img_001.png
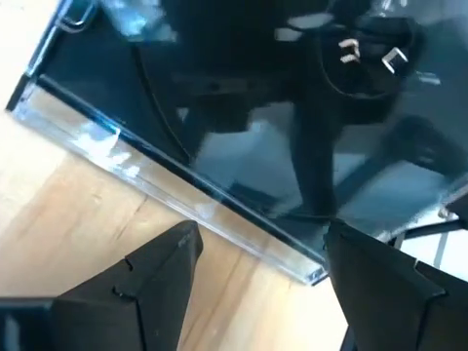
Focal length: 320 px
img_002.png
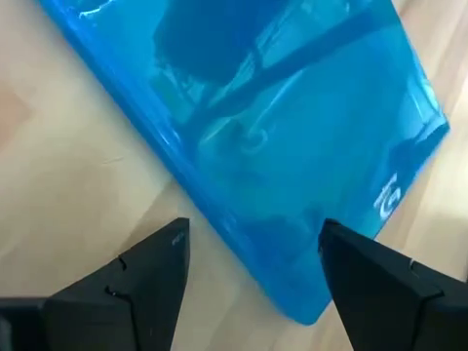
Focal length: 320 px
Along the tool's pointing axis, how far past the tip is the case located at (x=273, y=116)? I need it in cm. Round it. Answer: 3 centimetres
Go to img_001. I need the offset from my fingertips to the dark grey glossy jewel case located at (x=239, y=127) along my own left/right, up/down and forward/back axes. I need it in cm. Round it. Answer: 1 centimetre to the left, 3 centimetres up, 2 centimetres forward
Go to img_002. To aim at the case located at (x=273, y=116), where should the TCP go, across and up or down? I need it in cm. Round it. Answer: 1 centimetre to the right, 4 centimetres up
